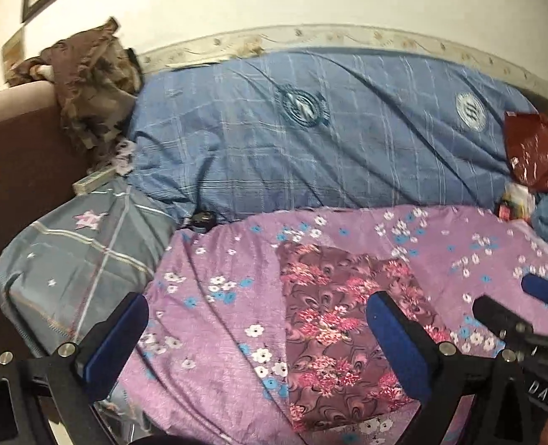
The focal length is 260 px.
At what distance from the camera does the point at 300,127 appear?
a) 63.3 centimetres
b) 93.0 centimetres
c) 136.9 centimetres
a) 63.3 centimetres
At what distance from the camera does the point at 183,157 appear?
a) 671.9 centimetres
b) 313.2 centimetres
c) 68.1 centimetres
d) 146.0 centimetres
c) 68.1 centimetres
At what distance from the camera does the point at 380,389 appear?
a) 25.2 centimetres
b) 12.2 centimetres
a) 25.2 centimetres
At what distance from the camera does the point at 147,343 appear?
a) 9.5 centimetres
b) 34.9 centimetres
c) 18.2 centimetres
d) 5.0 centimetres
b) 34.9 centimetres
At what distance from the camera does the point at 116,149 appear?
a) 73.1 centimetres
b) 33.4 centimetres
a) 73.1 centimetres
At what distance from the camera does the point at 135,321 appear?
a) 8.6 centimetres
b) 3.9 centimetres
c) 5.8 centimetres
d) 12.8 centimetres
a) 8.6 centimetres
